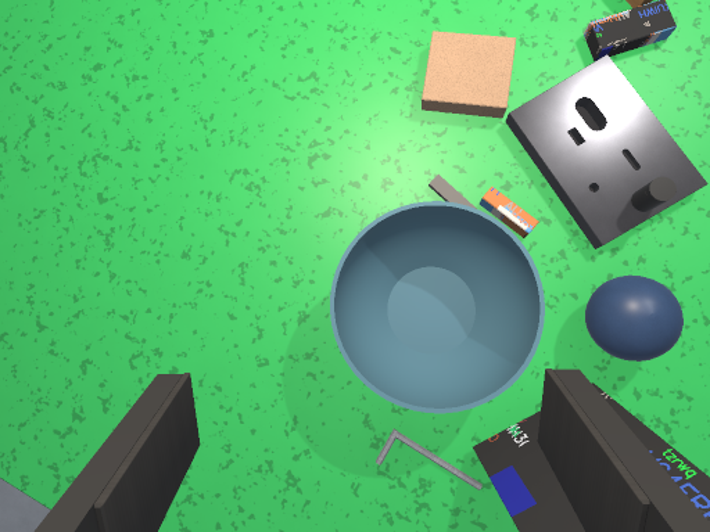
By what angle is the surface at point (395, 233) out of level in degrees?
67°
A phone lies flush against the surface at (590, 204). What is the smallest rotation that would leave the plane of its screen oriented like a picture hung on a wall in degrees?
90°
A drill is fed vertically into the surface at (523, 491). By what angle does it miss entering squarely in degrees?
65°
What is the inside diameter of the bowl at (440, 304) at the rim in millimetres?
147 millimetres
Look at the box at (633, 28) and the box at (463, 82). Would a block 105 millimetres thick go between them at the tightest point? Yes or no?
No
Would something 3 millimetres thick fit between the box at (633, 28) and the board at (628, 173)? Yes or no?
Yes
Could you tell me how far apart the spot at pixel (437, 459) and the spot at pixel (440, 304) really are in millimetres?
130 millimetres
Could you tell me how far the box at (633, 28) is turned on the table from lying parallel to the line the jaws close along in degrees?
15°
